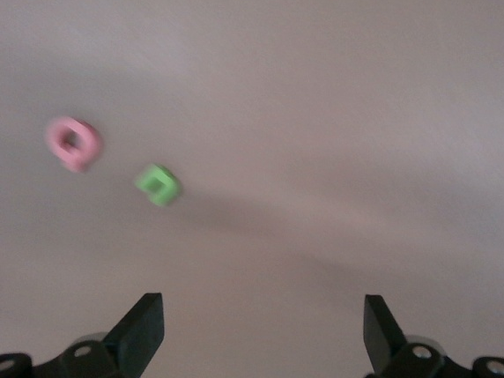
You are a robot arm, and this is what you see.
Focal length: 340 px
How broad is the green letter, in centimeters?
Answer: 3.3
